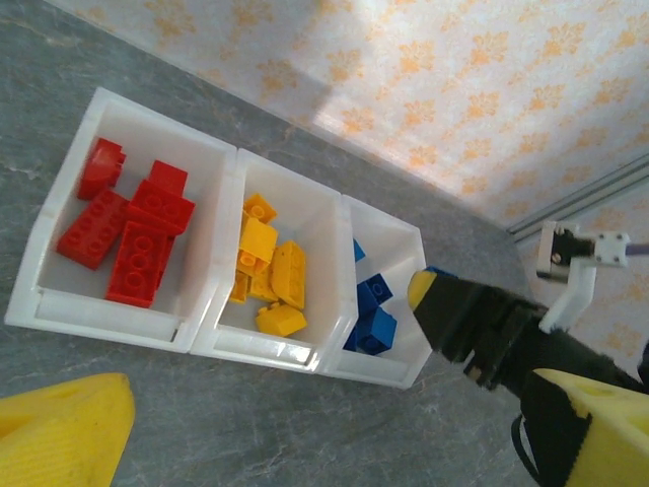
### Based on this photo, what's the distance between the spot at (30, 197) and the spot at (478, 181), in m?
0.687 m

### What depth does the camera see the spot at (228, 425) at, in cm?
32.9 cm

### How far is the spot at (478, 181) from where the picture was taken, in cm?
74.7 cm

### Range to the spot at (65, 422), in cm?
7.2 cm

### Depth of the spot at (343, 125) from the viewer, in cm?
61.6 cm

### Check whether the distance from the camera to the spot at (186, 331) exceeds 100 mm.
yes

